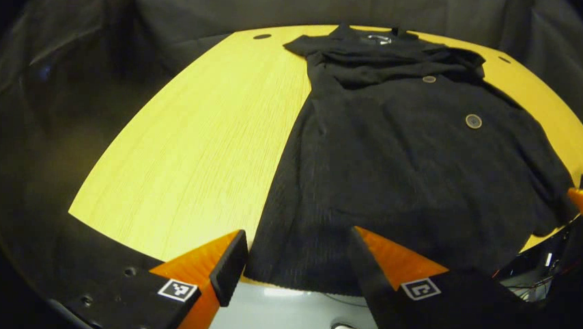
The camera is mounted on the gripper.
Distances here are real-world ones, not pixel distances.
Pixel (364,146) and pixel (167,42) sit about 0.89 m from each other.
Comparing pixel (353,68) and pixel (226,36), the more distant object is pixel (226,36).
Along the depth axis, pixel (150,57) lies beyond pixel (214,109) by 0.39 m.
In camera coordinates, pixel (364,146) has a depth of 0.18 m.
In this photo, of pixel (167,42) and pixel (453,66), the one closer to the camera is pixel (453,66).
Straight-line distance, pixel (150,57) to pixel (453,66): 1.00 m.
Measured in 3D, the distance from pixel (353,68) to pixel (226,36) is 0.60 m.
